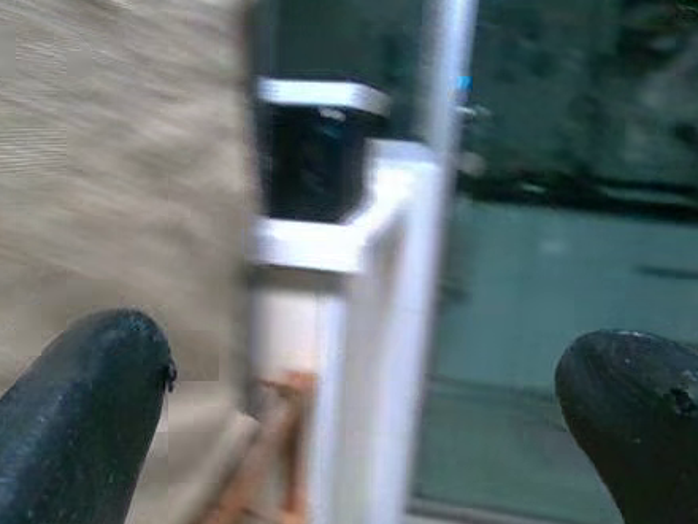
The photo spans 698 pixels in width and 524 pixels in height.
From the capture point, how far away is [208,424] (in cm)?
43.4

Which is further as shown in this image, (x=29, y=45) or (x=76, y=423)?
(x=29, y=45)

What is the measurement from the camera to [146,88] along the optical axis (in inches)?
12.51

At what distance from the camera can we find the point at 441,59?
101.4 centimetres

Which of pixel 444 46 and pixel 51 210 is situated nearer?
pixel 51 210

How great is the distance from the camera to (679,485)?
0.07 metres

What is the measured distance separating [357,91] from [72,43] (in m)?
0.52

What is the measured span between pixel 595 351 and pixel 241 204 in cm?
39.3

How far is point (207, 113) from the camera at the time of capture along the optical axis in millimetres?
392

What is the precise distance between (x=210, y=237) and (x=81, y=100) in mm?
152

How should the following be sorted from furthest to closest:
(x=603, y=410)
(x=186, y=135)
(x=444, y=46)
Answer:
(x=444, y=46) > (x=186, y=135) > (x=603, y=410)

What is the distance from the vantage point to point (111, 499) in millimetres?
78

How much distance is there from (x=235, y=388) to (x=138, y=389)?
0.42 meters

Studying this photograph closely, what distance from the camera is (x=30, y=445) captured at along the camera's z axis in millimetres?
60

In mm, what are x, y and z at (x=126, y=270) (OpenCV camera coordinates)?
(-109, 4, 306)

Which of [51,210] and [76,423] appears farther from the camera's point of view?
[51,210]

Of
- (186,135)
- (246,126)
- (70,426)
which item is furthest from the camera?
(246,126)

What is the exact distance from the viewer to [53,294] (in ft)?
0.83

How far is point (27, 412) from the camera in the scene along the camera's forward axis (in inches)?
2.52

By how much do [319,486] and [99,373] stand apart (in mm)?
725

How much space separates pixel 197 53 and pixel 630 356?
1.132ft

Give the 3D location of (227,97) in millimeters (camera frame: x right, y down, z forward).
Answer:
(-81, -109, 426)

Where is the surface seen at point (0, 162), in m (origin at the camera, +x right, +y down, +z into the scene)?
(-0.125, -0.036, 0.224)
